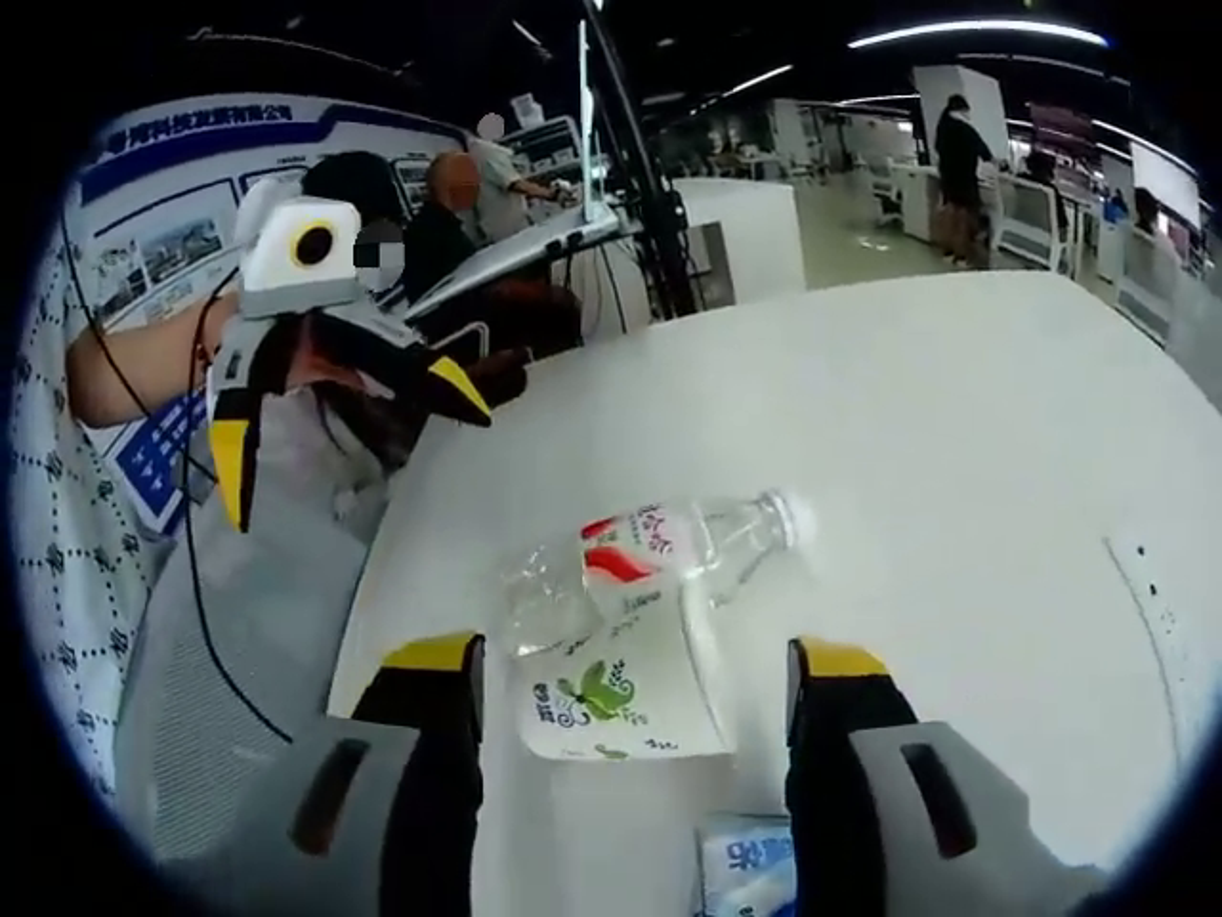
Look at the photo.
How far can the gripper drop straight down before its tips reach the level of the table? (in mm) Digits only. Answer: 75
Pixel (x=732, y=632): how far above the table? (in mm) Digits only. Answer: 0
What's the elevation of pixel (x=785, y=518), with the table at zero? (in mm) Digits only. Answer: 39
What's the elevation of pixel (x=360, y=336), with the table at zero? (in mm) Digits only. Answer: 173
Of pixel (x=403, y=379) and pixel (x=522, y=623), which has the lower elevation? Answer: pixel (x=522, y=623)
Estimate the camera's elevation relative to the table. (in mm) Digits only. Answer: 200
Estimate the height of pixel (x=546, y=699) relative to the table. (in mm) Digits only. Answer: 56
